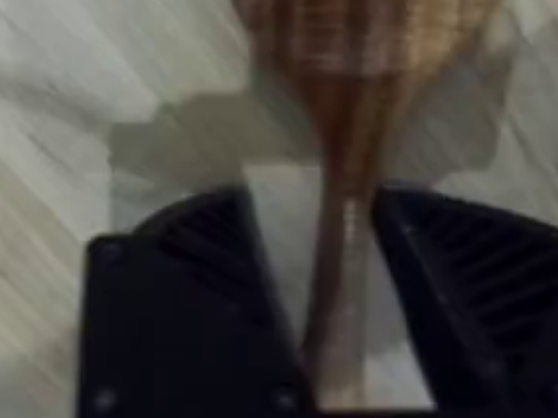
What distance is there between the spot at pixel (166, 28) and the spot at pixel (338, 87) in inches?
It's about 1.8 inches.
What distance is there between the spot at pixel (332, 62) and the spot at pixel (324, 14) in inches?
It's about 0.5 inches.
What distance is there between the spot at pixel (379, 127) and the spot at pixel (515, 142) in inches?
It's about 1.8 inches.
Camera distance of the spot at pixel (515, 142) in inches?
It's 8.4 inches away.
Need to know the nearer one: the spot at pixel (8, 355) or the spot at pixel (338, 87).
Closer: the spot at pixel (338, 87)
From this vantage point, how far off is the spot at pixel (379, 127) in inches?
About 7.5 inches from the camera.
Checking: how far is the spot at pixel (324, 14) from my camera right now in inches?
Roughly 7.1 inches.
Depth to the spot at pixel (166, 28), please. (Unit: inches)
Depth: 7.0 inches.
